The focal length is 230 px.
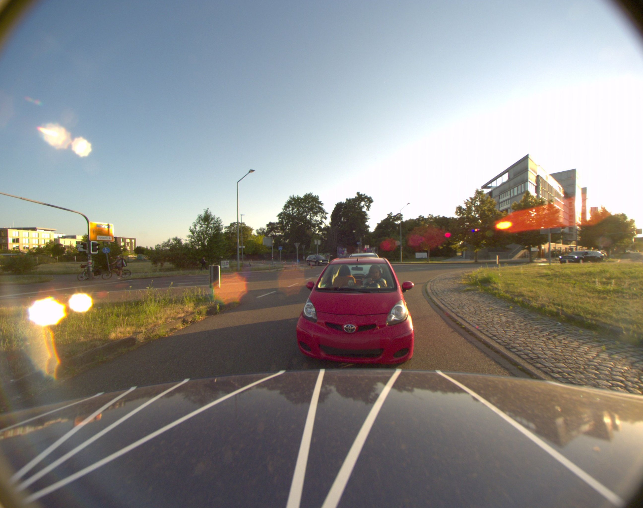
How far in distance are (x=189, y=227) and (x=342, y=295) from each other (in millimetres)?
29950

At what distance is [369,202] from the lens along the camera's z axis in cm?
4997

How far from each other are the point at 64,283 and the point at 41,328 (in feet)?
61.4

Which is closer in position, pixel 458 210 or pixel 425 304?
pixel 425 304

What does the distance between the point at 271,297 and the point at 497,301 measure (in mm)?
7675

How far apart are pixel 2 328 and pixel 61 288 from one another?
13.4 metres

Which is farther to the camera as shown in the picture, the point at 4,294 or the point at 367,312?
the point at 4,294

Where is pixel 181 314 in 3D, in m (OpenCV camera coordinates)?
(-3.62, 1.49, 5.81)

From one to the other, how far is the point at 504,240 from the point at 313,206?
43455mm

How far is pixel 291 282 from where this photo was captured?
1394 cm

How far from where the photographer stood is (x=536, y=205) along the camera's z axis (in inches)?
1506

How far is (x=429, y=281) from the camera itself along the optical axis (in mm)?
12715

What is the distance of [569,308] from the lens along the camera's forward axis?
5.24 m

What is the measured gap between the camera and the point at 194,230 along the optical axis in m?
28.2

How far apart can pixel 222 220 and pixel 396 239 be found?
1681 inches

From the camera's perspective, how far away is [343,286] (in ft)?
15.3

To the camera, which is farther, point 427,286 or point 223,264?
point 223,264

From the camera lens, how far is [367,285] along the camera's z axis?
187 inches

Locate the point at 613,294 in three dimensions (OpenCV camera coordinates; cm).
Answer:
(815, 106, 633)

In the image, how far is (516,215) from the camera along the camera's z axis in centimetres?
4016

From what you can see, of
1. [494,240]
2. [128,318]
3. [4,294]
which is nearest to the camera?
[128,318]

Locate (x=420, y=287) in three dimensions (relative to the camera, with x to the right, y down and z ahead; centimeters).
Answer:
(450, 144, 1039)

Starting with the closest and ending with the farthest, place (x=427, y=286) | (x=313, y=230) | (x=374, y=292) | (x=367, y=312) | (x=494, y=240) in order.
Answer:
(x=367, y=312) → (x=374, y=292) → (x=427, y=286) → (x=494, y=240) → (x=313, y=230)
